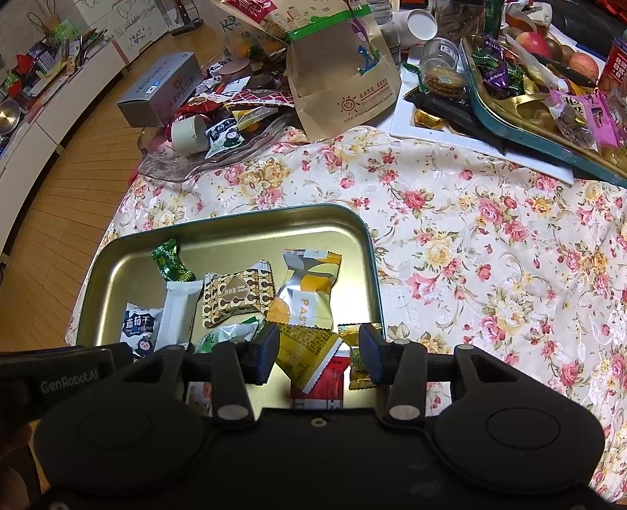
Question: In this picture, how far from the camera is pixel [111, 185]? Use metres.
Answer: around 0.843 metres

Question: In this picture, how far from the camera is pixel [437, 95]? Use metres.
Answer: around 0.292 metres

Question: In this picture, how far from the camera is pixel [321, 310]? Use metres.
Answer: around 0.226 metres

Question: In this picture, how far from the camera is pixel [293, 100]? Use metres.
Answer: around 0.284 metres

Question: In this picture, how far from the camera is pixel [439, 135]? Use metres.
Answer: around 0.283 metres

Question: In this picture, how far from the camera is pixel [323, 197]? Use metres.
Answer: around 0.289 metres

